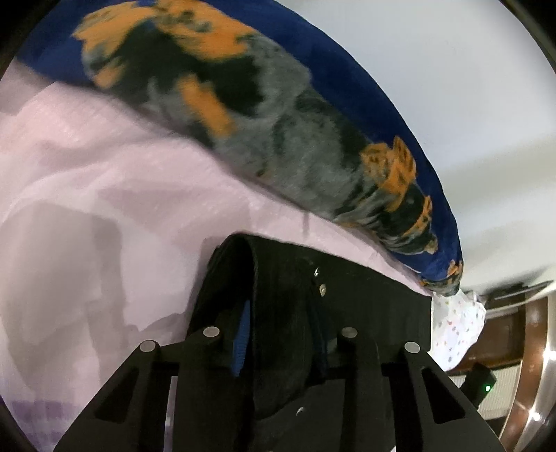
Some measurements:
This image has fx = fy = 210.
Estimate the camera's range to point (129, 101). A rough figure will do. roughly 71 mm
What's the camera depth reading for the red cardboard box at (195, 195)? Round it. not in view
